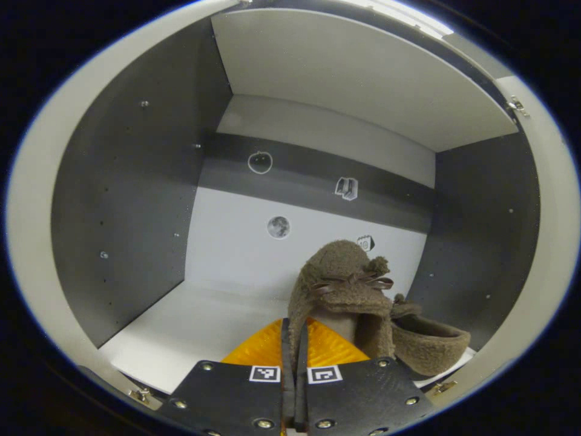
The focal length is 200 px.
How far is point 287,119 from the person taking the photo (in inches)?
14.28

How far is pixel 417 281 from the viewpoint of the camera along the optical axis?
0.375 m

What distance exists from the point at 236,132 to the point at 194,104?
0.156 metres

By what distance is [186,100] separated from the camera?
17.4 centimetres

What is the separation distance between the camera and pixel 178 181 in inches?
9.85

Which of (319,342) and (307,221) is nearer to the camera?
(319,342)

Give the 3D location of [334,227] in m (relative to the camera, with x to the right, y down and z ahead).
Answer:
(0.086, 0.022, 0.371)

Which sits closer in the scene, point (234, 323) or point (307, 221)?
point (234, 323)

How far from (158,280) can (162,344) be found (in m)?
0.126

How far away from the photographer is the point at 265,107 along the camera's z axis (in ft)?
1.170

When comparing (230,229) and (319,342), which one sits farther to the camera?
(230,229)

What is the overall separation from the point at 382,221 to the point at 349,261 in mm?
256

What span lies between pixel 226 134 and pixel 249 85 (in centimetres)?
13.4

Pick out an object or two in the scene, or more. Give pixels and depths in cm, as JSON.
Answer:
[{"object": "white shelf", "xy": [186, 326], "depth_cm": 18.8}, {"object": "fuzzy brown slipper", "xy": [341, 291], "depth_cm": 12.7}]

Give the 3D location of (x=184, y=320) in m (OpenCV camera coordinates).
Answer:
(-0.144, 0.158, 0.201)

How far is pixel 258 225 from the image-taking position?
35.9 centimetres

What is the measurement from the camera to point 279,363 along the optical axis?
74 mm

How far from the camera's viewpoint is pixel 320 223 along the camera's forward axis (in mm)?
369
